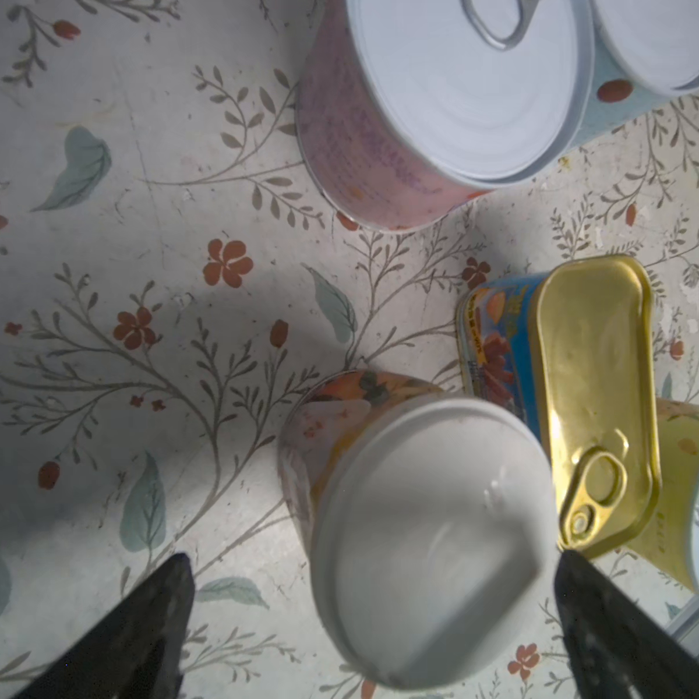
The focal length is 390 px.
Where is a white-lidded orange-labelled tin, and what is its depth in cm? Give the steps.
Position in the image: (430, 539)
Edge pixels: (306, 555), (552, 485)
Apparent span = √((552 - 306)² + (555 - 485)²) = 256 px
Physical span ≈ 6.2 cm
Distance from the camera = focal length · physical span / apparent span = 390 · 6.2 / 256 = 9.4 cm
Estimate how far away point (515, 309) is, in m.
0.138
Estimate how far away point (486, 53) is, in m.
0.103
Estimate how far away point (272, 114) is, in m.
0.141
